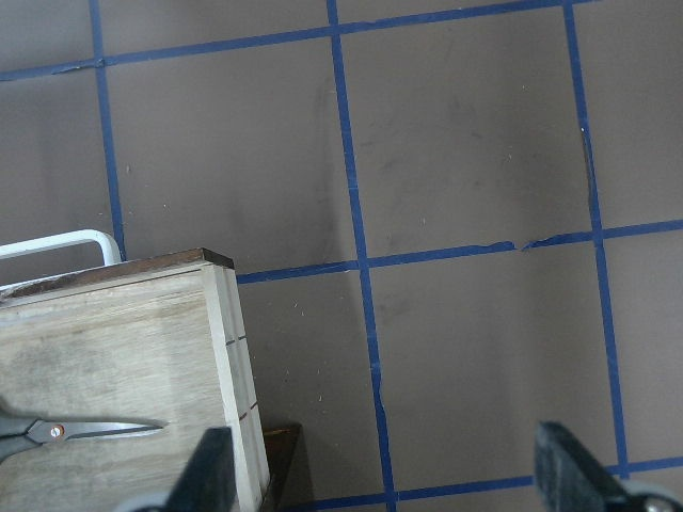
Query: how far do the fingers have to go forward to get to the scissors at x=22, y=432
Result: Looks like 0.210 m.
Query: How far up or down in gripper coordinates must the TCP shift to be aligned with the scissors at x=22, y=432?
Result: Shift 0.101 m down.
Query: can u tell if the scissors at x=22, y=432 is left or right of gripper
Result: From what I can see, left.
